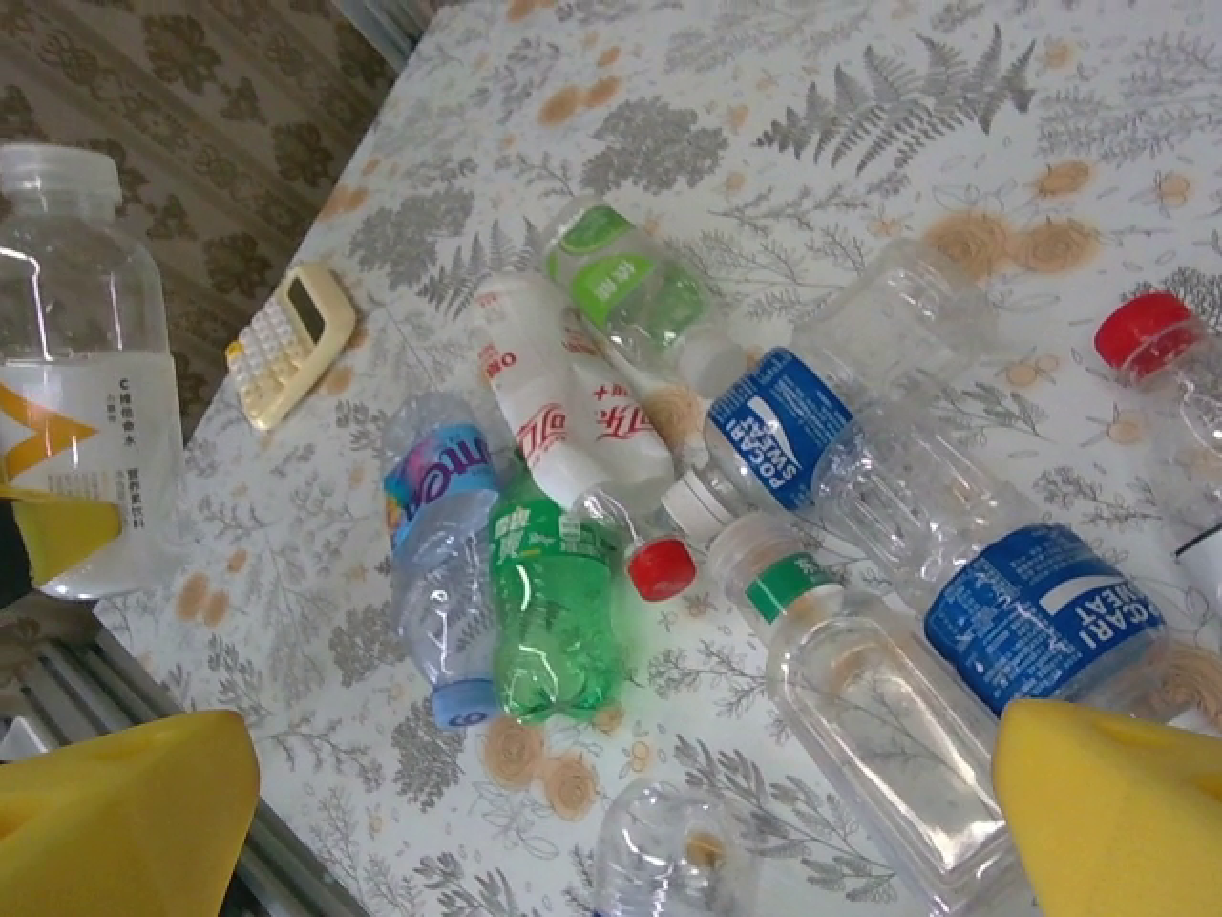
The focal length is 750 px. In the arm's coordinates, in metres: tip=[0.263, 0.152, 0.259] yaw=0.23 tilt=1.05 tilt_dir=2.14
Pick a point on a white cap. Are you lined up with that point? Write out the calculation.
White cap: at (690, 501)
Where the gripper would land if lowered vertically: (922, 819)
Gap right in the image ≈ -0.075 m
Gap up in the image ≈ 0.135 m
Image right, in the arm's axes = (cos(yaw), sin(yaw)) = (cos(0.23), sin(0.23)) = (0.974, 0.228)
Image up, in the arm's axes = (-sin(yaw), cos(yaw)) = (-0.228, 0.974)
Move = gap right × image right + gap up × image up = -0.075 × (0.974, 0.228) + 0.135 × (-0.228, 0.974) = (-0.104, 0.114) m
Target = tip + move = (0.263, 0.152) + (-0.104, 0.114) = (0.159, 0.266) m
Distance to move = √((-0.104)² + 0.114²) = 0.154 m
Lined up (within 0.02 m)? 0.154 ≥ 0.02, so no
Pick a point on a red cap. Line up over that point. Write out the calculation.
Red cap: at (659, 564)
Where the gripper would land if lowered vertically: (922, 819)
Gap right in the image ≈ -0.095 m
Gap up in the image ≈ 0.109 m
Image right, in the arm's axes = (cos(yaw), sin(yaw)) = (cos(0.23), sin(0.23)) = (0.974, 0.228)
Image up, in the arm's axes = (-sin(yaw), cos(yaw)) = (-0.228, 0.974)
Move = gap right × image right + gap up × image up = -0.095 × (0.974, 0.228) + 0.109 × (-0.228, 0.974) = (-0.117, 0.085) m
Target = tip + move = (0.263, 0.152) + (-0.117, 0.085) = (0.146, 0.237) m
Distance to move = √((-0.117)² + 0.085²) = 0.145 m
Lined up already (within 0.02 m)? 0.145 ≥ 0.02, so no
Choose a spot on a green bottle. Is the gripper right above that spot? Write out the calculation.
Green bottle: at (558, 663)
Where the gripper would land if lowered vertically: (922, 819)
Gap right in the image ≈ -0.145 m
Gap up in the image ≈ 0.071 m
Image right, in the arm's axes = (cos(yaw), sin(yaw)) = (cos(0.23), sin(0.23)) = (0.974, 0.228)
Image up, in the arm's axes = (-sin(yaw), cos(yaw)) = (-0.228, 0.974)
Move = gap right × image right + gap up × image up = -0.145 × (0.974, 0.228) + 0.071 × (-0.228, 0.974) = (-0.157, 0.036) m
Target = tip + move = (0.263, 0.152) + (-0.157, 0.036) = (0.106, 0.188) m
Distance to move = √((-0.157)² + 0.036²) = 0.161 m
Lined up (within 0.02 m)? 0.161 ≥ 0.02, so no
